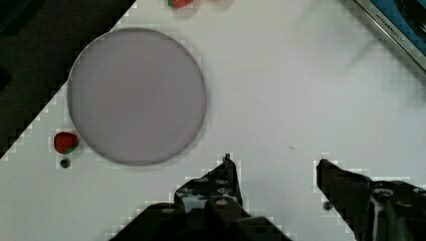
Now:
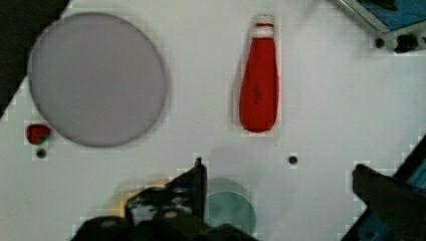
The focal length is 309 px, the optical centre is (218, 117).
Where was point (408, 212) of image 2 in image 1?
on the gripper
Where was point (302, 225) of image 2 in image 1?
hidden
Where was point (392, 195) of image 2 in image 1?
on the gripper
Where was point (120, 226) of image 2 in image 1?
on the gripper
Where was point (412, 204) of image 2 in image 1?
on the gripper
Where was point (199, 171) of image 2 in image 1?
on the gripper
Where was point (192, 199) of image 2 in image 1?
on the gripper
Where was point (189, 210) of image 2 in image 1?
on the gripper
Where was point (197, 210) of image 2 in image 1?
on the gripper
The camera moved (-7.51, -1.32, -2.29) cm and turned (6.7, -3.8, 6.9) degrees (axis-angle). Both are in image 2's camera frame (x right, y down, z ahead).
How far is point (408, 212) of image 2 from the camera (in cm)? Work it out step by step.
Same point in image 1: it moves with the camera, so can't triangulate
Depth ≈ 12.3 cm
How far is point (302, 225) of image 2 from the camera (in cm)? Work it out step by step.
Same point in image 1: hidden, so can't triangulate
Depth ≈ 49.6 cm
